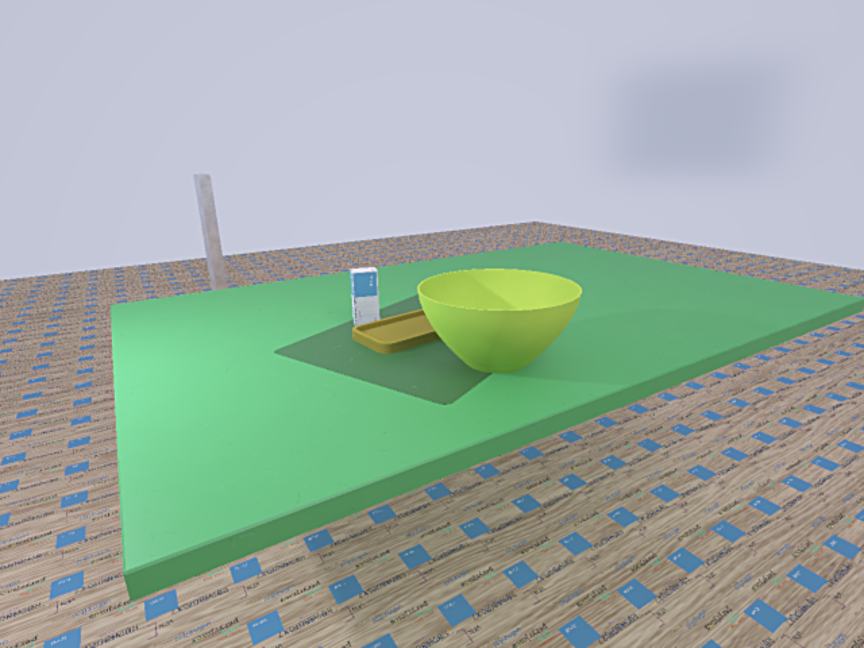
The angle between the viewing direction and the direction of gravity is 71 deg.
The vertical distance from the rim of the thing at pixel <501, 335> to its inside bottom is 110 millimeters.
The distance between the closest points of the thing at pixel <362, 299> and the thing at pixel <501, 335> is 139 millimeters.
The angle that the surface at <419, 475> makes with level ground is 90 deg.
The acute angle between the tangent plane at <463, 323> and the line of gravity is 18 deg.
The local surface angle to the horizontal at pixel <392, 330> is 2 deg.
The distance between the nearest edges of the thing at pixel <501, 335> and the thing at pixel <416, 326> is 49 millimeters.
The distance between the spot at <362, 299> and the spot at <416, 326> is 106 millimeters.
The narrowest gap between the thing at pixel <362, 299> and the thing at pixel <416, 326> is 15 millimeters.
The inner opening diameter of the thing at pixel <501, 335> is 223 millimeters.
